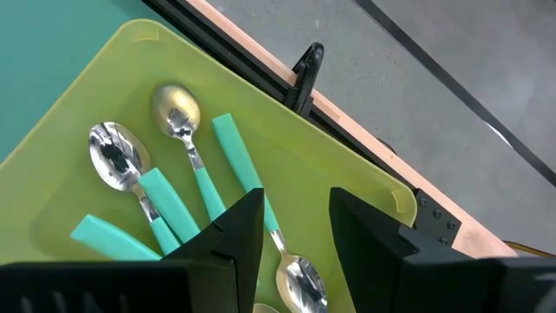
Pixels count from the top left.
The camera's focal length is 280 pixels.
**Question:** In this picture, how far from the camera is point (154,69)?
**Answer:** 22.9 centimetres, roughly.

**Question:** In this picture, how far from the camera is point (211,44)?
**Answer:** 24.8 centimetres, roughly.

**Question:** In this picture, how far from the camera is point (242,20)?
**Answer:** 118.4 centimetres, roughly.

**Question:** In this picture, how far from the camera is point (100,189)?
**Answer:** 22.1 centimetres, roughly.

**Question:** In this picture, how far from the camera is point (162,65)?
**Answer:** 22.6 centimetres, roughly.

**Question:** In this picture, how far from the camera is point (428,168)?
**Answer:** 132.9 centimetres, roughly.

